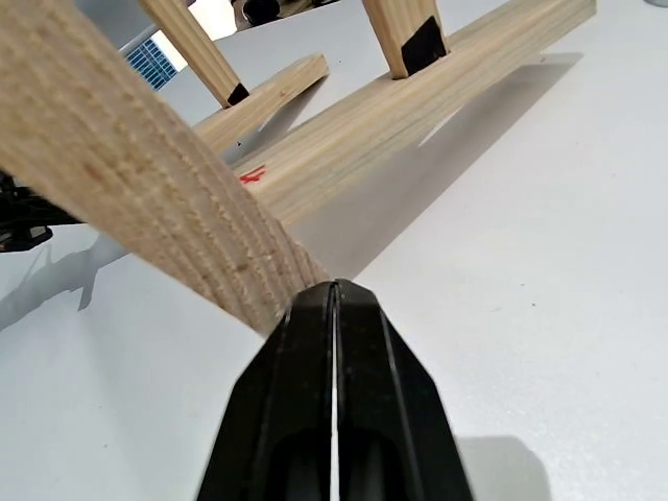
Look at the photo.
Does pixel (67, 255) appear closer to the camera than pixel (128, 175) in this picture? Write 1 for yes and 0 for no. 0
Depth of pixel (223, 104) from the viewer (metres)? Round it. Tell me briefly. From where the picture was taken, pixel (223, 104) is about 0.30 m away.
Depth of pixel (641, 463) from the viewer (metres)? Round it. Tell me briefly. The distance from the camera to pixel (641, 463) is 0.09 m.
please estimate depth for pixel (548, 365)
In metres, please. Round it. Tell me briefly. The camera is separated from pixel (548, 365) by 0.11 m.
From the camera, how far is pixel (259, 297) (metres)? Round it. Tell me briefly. Pixel (259, 297) has a depth from the camera of 0.10 m.
